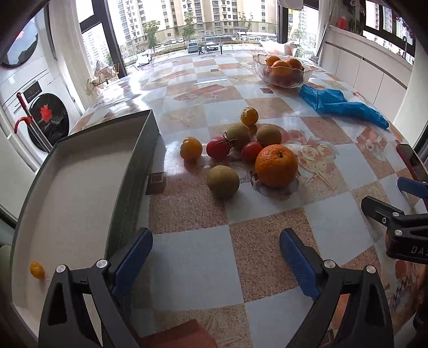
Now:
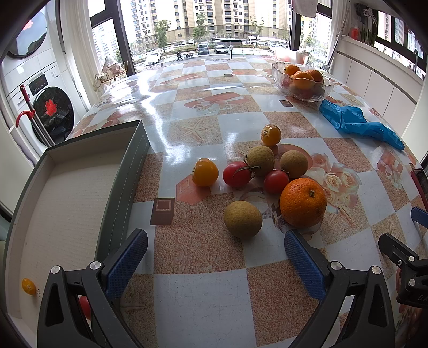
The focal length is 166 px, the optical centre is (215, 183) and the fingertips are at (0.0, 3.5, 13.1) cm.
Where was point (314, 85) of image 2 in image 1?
[293, 72]
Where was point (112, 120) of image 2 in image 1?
[109, 117]
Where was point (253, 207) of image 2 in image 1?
[230, 169]
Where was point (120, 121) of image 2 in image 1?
[118, 116]
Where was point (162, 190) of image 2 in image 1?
[155, 167]
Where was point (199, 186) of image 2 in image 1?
[186, 160]
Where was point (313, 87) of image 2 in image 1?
[291, 74]
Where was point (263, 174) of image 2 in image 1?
[241, 146]
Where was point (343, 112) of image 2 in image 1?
[321, 94]
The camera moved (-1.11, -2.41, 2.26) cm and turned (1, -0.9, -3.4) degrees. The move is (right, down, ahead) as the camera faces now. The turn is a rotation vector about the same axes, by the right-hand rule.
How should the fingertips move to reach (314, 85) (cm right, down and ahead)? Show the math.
In image 1: (293, 72)
Lens distortion: too large to triangulate
Depth ≈ 19.7 cm
Right of the camera ≈ 16.0 cm
Down from the camera ≈ -15.8 cm
From the fingertips = (right, down, depth) - fingertips = (16.0, -15.8, 19.7) - (0.0, 3.5, 13.1) = (16.0, -19.3, 6.6) cm
Between the fingers? no
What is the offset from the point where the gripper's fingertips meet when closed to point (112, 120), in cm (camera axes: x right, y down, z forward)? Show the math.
In image 1: (109, 117)
Lens distortion: too large to triangulate
Depth ≈ 24.2 cm
Right of the camera ≈ -18.8 cm
Down from the camera ≈ -11.4 cm
From the fingertips = (right, down, depth) - fingertips = (-18.8, -11.4, 24.2) - (0.0, 3.5, 13.1) = (-18.8, -14.9, 11.1) cm
Between the fingers? no
